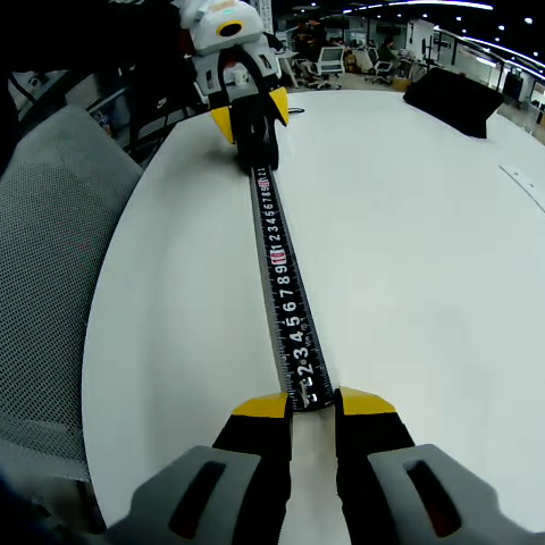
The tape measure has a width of 2.5 cm.
